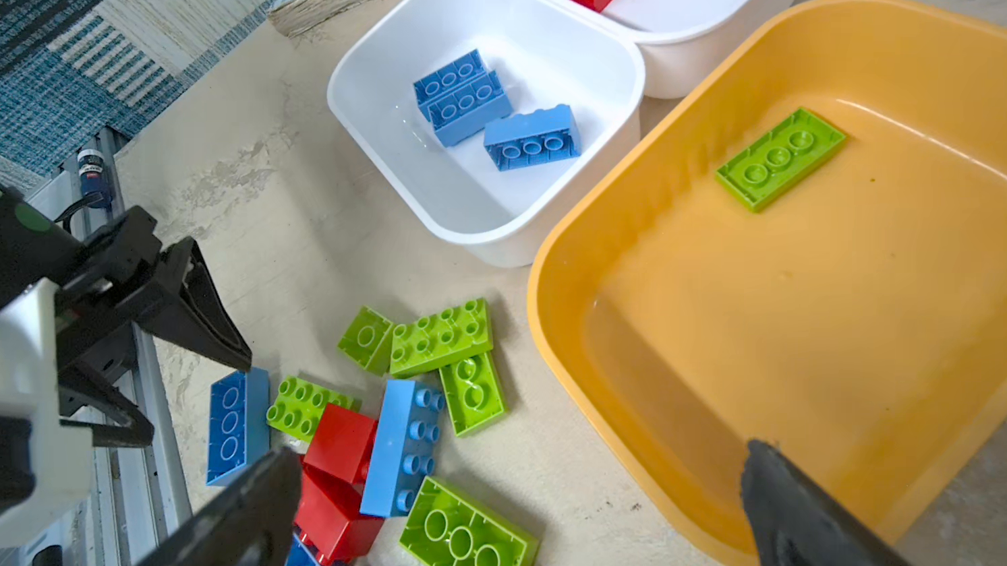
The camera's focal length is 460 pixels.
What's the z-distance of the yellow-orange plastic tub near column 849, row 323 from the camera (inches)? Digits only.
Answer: 8.9
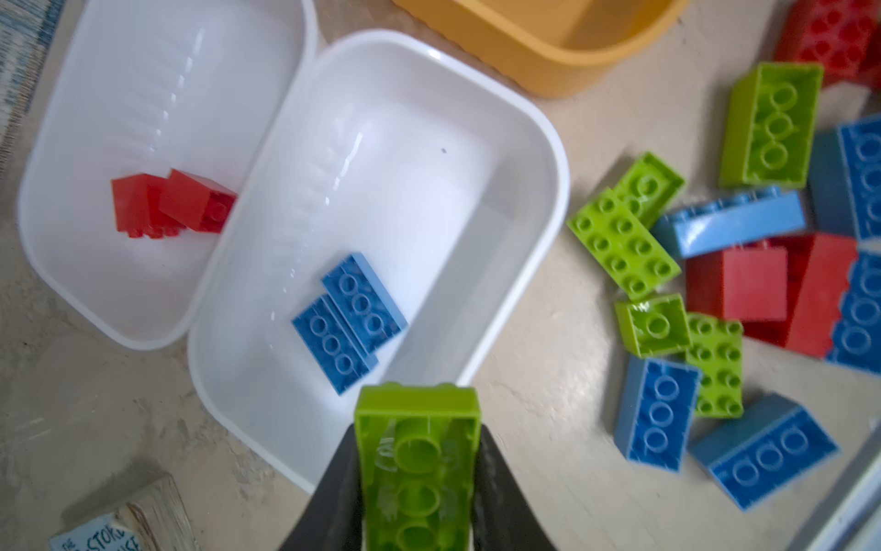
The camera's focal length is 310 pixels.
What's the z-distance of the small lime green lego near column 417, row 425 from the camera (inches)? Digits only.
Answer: 3.0
